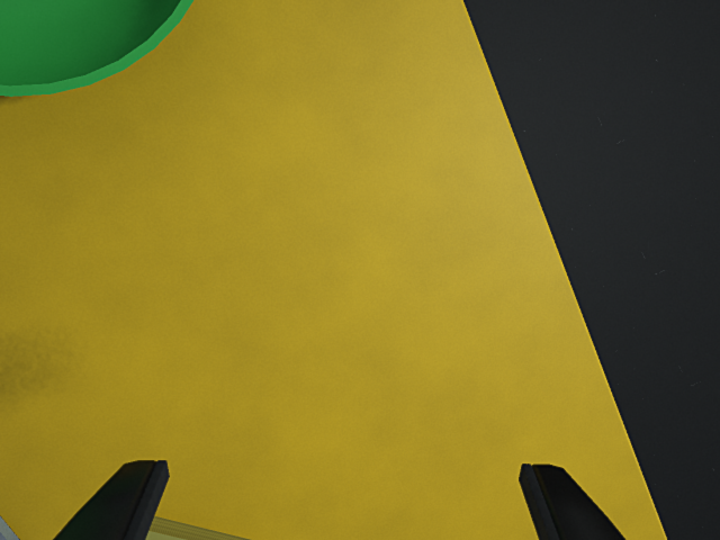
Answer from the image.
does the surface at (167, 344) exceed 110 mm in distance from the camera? yep
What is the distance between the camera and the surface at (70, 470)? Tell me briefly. Somewhere near 217 mm.
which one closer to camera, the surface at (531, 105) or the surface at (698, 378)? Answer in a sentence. I'd say the surface at (531, 105).
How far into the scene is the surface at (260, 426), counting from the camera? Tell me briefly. Around 231 mm.
